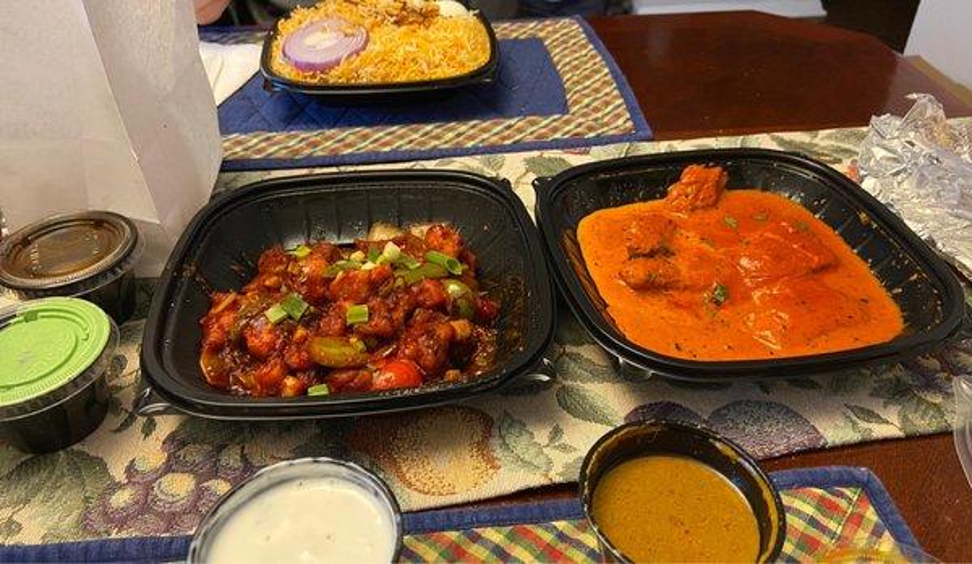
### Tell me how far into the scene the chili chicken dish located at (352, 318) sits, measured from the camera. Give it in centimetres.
Estimated at 55.2 cm.

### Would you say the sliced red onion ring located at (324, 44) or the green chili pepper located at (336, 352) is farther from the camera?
The sliced red onion ring is further.

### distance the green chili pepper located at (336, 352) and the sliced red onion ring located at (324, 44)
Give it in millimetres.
382 mm

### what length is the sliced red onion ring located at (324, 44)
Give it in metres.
Estimated 0.068 m.

